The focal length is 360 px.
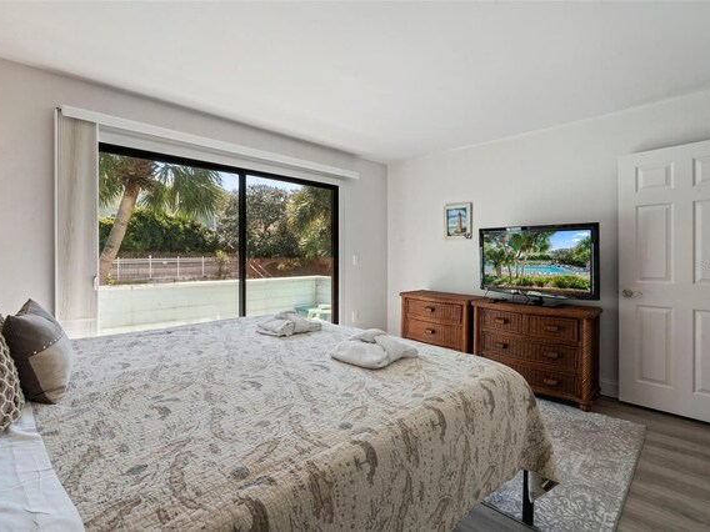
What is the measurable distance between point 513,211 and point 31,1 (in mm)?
3902

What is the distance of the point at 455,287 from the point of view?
4.19m

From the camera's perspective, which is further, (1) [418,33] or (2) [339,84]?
(2) [339,84]

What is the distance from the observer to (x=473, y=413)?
1.31m

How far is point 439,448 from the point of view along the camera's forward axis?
1.16 meters

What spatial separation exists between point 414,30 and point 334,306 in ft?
10.0

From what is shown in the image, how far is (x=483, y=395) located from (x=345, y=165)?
11.3 feet

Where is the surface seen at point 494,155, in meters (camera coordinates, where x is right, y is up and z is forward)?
(1.48, 1.18, 3.90)

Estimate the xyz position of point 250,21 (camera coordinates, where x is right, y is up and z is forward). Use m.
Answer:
(-0.56, 1.30, 1.89)

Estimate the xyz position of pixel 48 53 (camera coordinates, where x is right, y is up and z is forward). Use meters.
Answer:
(-1.89, 1.31, 2.15)

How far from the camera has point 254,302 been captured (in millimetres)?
3654

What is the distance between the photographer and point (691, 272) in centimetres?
276

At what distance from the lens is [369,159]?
181 inches

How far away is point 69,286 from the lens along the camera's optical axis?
241 centimetres

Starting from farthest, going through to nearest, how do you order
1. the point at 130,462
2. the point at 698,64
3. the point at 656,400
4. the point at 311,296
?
the point at 311,296 → the point at 656,400 → the point at 698,64 → the point at 130,462

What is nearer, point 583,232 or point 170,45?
point 170,45

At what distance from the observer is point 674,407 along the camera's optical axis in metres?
2.83

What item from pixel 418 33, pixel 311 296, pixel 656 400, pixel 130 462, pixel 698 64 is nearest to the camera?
pixel 130 462

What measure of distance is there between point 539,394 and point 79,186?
12.9ft

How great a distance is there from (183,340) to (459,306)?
257cm

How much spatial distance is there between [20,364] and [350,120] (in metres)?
2.88

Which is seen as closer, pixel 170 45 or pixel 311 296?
pixel 170 45

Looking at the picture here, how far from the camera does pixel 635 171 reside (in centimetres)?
298
